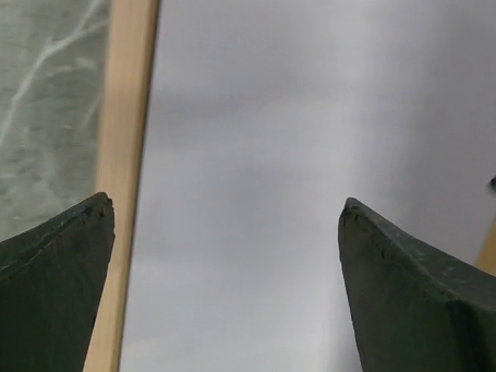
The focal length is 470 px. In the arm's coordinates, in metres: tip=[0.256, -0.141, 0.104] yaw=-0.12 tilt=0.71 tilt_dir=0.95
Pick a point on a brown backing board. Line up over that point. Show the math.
Brown backing board: pixel (135, 74)
Going straight down, the gripper lands at: (161, 134)
Error right in the picture: about -0.014 m
Error up in the picture: about 0.033 m
Picture right, in the arm's axes = (cos(yaw), sin(yaw)) = (cos(-0.12), sin(-0.12)) = (0.993, -0.120)
Picture up, in the arm's axes = (-sin(yaw), cos(yaw)) = (0.120, 0.993)
Move = error right * picture right + error up * picture up = -0.014 * (0.993, -0.120) + 0.033 * (0.120, 0.993) = (-0.010, 0.034) m
Goal = tip + move = (0.256, -0.141) + (-0.010, 0.034) = (0.246, -0.107) m
Length of the move = sqrt((-0.010)^2 + 0.034^2) = 0.035 m
Lined up before moving (within 0.02 m)? 0.035 >= 0.02, so no
